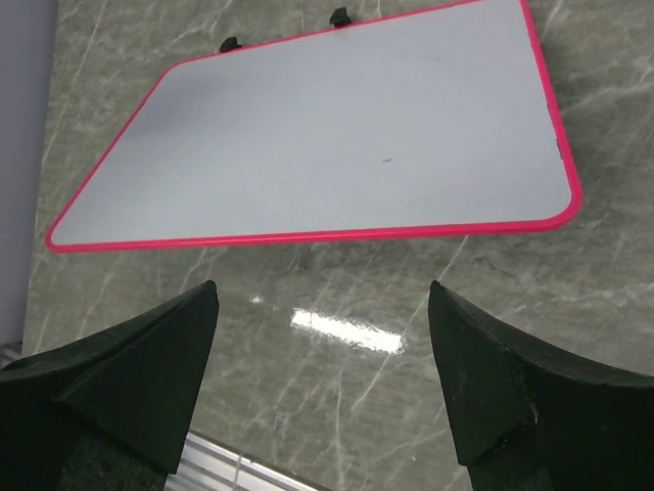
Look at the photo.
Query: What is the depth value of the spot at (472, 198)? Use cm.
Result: 24.7 centimeters
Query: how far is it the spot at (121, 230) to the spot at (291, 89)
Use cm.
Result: 20.4 centimeters
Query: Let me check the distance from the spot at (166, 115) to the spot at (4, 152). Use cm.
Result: 41.3 centimeters
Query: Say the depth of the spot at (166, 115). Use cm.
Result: 43.2 centimeters
